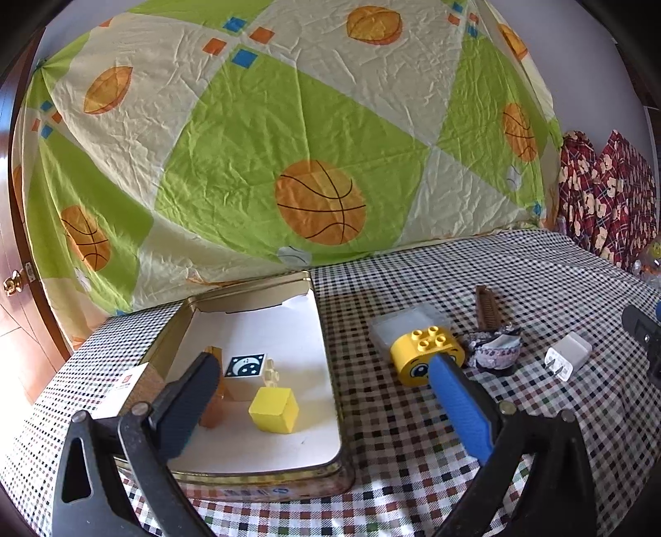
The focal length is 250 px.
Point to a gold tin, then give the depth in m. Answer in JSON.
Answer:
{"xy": [282, 348], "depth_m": 0.278}

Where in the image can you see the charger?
(568, 355)

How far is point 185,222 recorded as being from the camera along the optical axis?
1.344 ft

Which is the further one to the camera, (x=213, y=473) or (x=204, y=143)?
(x=204, y=143)

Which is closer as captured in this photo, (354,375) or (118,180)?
(354,375)

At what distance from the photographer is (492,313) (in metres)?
0.24

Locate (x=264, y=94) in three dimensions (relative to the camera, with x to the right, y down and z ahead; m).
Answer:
(-0.101, -0.323, 0.337)

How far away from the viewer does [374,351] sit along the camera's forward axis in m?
0.26

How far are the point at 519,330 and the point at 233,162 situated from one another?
0.46 meters

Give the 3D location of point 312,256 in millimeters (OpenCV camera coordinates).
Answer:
(-19, -49, 479)

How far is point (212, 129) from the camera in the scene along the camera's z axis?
34.4 centimetres

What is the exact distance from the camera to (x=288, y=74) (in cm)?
32.8

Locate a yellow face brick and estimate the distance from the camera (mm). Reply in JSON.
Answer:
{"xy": [426, 351], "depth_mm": 186}

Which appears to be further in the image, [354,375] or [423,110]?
[423,110]

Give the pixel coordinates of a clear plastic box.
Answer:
(405,326)

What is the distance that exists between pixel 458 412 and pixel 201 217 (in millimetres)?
460

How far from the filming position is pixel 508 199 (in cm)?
46.9

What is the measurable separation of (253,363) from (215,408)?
2.17 inches

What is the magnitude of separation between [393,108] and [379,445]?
1.650 feet

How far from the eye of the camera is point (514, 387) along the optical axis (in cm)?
16.0

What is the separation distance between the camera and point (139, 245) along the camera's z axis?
1.340 feet

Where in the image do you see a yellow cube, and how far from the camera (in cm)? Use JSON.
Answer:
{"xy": [275, 409], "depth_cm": 16.6}
